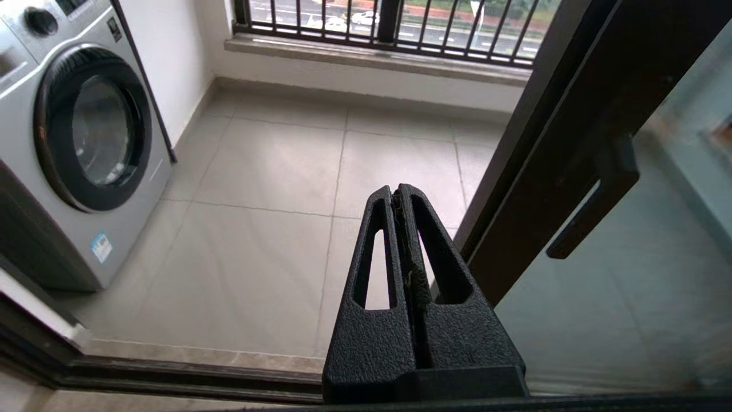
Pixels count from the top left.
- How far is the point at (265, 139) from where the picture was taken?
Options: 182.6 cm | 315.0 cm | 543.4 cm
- 182.6 cm
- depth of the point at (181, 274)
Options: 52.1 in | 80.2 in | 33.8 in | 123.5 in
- 52.1 in
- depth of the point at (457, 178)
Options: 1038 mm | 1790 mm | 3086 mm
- 1790 mm
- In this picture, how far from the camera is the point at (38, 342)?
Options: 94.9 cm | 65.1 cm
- 94.9 cm
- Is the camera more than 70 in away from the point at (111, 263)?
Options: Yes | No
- No
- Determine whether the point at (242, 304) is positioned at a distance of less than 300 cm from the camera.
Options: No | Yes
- Yes
